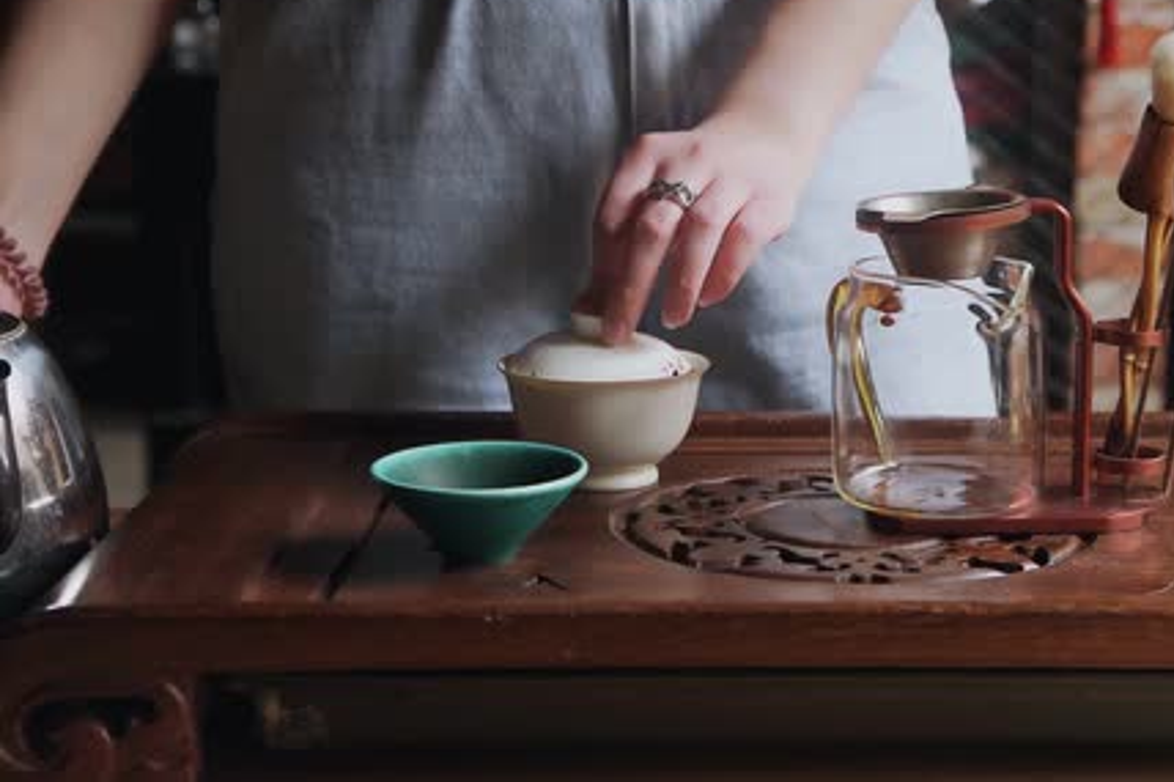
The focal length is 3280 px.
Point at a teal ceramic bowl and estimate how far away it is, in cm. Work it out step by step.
Position in the image: (478, 492)
Edges: (390, 495), (582, 478)
Size in the image = √((582 − 390)² + (495 − 478)²) = 193 px
Physical size ≈ 8.2 cm
Distance from the camera = focal length × physical size ÷ size in the image = 3280 × 8.2 ÷ 193 = 139.4 cm
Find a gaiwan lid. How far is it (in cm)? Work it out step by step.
Position in the image: (596, 355)
Edges: (514, 355), (684, 358)
Size in the image = √((684 − 514)² + (358 − 355)²) = 170 px
Physical size ≈ 7.9 cm
Distance from the camera = focal length × physical size ÷ size in the image = 3280 × 7.9 ÷ 170 = 152.4 cm
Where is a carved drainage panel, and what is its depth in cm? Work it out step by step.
Position in the image: (816, 536)
Edges: (618, 514), (1079, 547)
Size in the image = √((1079 − 618)² + (547 − 514)²) = 462 px
Physical size ≈ 20.5 cm
Distance from the camera = focal length × physical size ÷ size in the image = 3280 × 20.5 ÷ 462 = 145.5 cm
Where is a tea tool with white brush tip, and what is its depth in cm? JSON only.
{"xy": [1158, 196], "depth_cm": 145.9}
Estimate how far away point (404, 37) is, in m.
1.739
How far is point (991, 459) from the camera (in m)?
1.536
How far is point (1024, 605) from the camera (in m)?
1.329
